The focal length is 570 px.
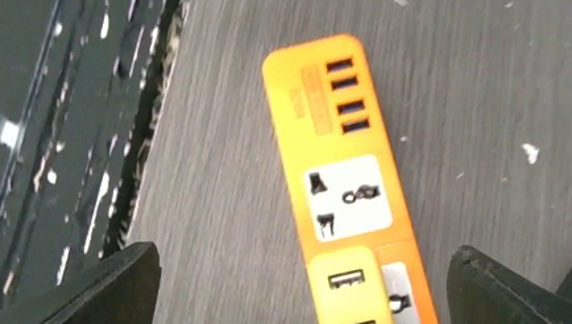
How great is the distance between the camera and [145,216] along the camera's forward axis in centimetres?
28.8

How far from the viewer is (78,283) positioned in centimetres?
11.4

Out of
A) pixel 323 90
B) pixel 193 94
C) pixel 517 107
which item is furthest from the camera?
pixel 193 94

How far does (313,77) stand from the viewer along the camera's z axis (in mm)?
267

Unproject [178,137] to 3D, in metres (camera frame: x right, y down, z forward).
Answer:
(-0.055, -0.012, 0.299)

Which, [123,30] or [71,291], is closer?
[71,291]

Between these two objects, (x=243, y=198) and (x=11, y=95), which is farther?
(x=11, y=95)

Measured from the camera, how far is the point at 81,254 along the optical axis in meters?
0.29

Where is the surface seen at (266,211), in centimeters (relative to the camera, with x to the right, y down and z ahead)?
(-0.9, 2.5, 28.2)

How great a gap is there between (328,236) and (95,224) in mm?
122

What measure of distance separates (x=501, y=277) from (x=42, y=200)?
0.815 ft

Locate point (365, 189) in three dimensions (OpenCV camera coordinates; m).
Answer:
(0.035, 0.012, 0.250)

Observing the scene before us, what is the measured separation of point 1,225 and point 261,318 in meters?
0.14

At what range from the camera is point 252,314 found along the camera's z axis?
26.9 centimetres

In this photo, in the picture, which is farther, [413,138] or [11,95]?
[11,95]

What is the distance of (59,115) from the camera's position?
0.31 m

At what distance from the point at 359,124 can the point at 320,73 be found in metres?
0.03

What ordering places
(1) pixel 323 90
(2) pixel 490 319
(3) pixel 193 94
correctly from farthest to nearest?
(3) pixel 193 94 → (1) pixel 323 90 → (2) pixel 490 319

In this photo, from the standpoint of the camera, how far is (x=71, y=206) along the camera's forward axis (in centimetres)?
29.3

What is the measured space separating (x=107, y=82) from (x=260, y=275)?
0.13 m

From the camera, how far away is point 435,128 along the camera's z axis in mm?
286

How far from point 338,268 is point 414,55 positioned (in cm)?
14.7

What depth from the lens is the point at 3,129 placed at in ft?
1.01
